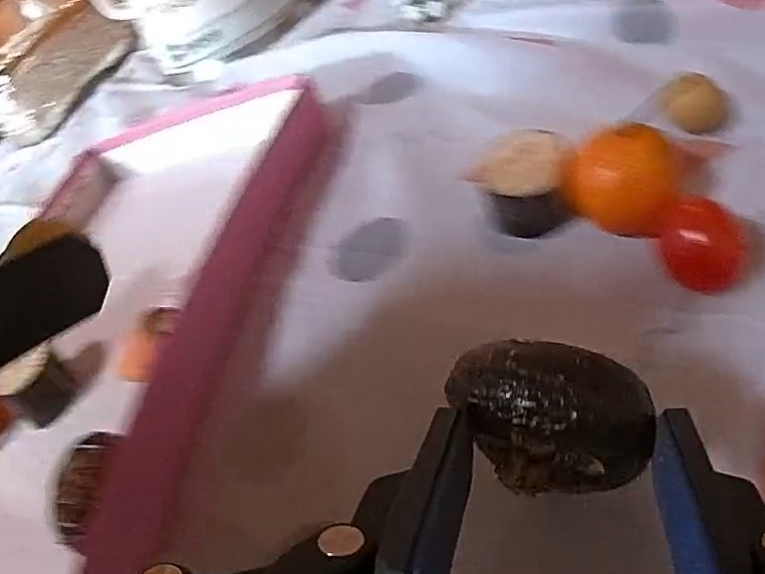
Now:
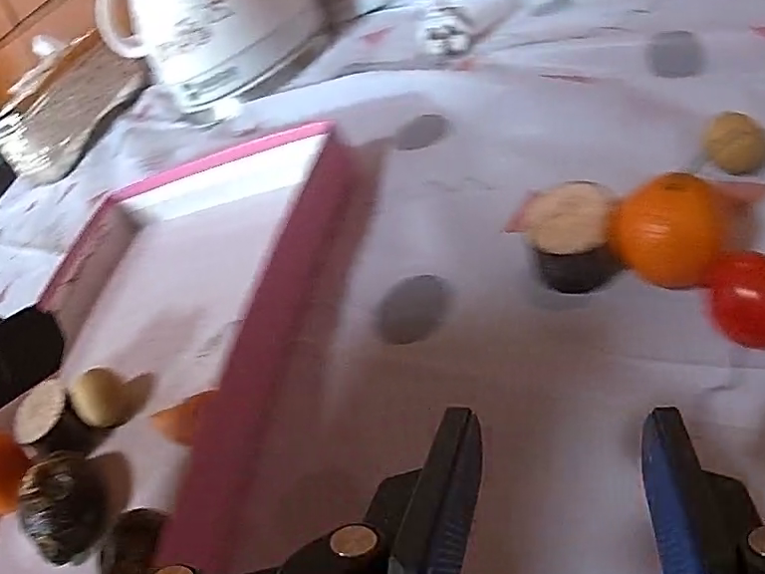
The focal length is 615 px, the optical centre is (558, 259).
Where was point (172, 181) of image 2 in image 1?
[149, 134]
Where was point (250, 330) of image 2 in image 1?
[212, 265]
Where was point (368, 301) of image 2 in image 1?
[328, 243]
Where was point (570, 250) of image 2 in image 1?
[522, 193]
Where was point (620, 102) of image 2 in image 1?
[586, 64]
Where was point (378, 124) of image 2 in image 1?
[349, 81]
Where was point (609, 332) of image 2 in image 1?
[557, 273]
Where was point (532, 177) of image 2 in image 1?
[495, 132]
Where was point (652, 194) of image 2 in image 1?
[605, 141]
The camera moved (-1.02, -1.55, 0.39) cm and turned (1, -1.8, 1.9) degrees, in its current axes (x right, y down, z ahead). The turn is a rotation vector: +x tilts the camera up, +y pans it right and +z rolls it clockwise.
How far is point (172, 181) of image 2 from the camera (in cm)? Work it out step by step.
In image 1: (149, 134)
Lens distortion: too large to triangulate
Depth ≈ 30.9 cm
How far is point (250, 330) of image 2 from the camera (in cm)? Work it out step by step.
In image 1: (212, 265)
Lens distortion: too large to triangulate
Depth ≈ 19.8 cm
